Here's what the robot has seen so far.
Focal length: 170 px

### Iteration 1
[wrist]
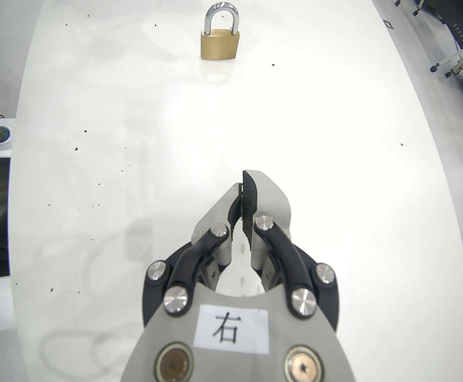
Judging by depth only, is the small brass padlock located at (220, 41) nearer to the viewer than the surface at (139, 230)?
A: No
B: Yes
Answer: A
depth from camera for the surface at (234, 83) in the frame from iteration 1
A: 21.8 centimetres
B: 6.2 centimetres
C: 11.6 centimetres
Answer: A
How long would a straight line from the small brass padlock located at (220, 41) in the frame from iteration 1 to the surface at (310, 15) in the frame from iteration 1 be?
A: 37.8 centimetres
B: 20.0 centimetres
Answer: B

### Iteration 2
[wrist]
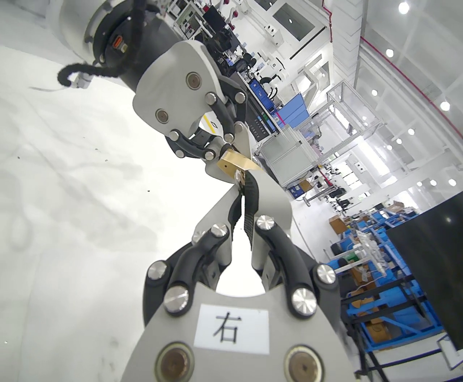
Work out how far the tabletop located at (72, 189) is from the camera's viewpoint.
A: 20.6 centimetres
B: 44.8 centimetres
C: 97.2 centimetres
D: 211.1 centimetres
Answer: A
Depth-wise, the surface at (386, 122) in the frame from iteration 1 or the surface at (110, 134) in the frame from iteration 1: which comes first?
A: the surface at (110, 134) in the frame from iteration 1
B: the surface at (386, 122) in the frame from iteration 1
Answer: A
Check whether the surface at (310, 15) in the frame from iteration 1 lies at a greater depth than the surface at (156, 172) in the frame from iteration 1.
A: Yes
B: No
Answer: A
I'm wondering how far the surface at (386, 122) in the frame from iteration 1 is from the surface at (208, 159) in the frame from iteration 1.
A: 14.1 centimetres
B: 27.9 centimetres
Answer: B
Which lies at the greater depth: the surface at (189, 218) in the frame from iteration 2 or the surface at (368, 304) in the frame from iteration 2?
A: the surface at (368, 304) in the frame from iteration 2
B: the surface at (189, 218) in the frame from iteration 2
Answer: A
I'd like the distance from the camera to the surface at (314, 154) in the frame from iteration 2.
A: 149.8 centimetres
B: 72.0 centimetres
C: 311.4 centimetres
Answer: C
